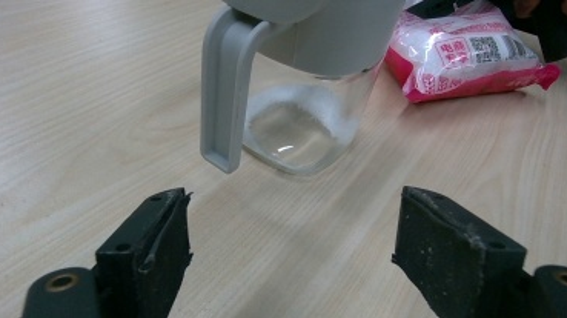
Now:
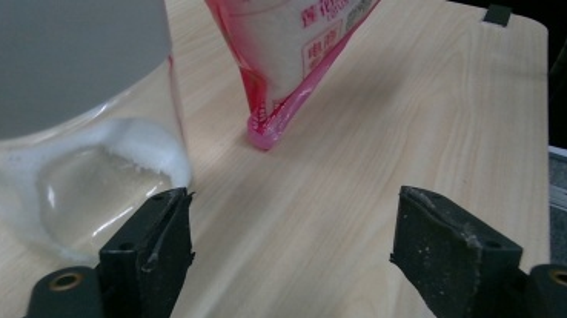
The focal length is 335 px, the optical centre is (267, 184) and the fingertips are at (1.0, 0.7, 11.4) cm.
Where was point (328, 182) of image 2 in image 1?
[443, 151]
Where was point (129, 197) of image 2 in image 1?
[307, 137]
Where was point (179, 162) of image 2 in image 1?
[336, 118]
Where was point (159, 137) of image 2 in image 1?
[328, 98]
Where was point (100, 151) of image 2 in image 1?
[290, 105]
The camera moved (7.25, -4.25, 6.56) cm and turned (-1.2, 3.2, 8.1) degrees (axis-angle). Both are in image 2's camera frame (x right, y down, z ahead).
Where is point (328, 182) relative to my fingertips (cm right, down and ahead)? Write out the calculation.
Same point in image 1: (443, 151)
Lens distortion: small
Without the rotation = (443, 151) rotated by (1.2, -3.2, -8.1) degrees = (414, 122)
Disparity in x = 414 - 328 = 86 px
Pixels from centre = 414 - 267 = 147 px
Depth = (focal length × move right - pixels from centre × move ahead) / disparity = (335 × 7.25 - 147 × 6.56) / 86 = (2428.75 - 964.32) / 86 = 1464.43 / 86 = 17.0 cm
Right of the camera = (x - centre x) × depth / focal length = (328 - 267) × 17.0 / 335 = 3.1 cm
Down from the camera = (y - centre y) × depth / focal length = (182 - 184) × 17.0 / 335 = -0.1 cm
Offset = (right, down, depth) - fingertips = (3.1, -0.1, 17.0) - (1.0, 0.7, 11.4) = (2.1, -0.8, 5.6) cm
Between the fingers? no
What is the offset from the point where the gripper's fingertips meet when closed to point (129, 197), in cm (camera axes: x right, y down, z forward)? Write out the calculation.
Same point in image 1: (307, 137)
Lens distortion: small
Without the rotation = (307, 137) rotated by (1.2, -3.2, -8.1) degrees = (281, 126)
Disparity in x = 281 - 129 = 152 px
Pixels from centre = 281 - 267 = 14 px
Depth = (focal length × move right - pixels from centre × move ahead) / disparity = (335 × 7.25 - 14 × 6.56) / 152 = (2428.75 - 91.84) / 152 = 2336.91 / 152 = 15.4 cm
Right of the camera = (x - centre x) × depth / focal length = (129 - 267) × 15.4 / 335 = -6.3 cm
Down from the camera = (y - centre y) × depth / focal length = (197 - 184) × 15.4 / 335 = 0.6 cm
Offset = (right, down, depth) - fingertips = (-6.3, 0.6, 15.4) - (1.0, 0.7, 11.4) = (-7.3, -0.1, 4.0) cm
Between the fingers? no
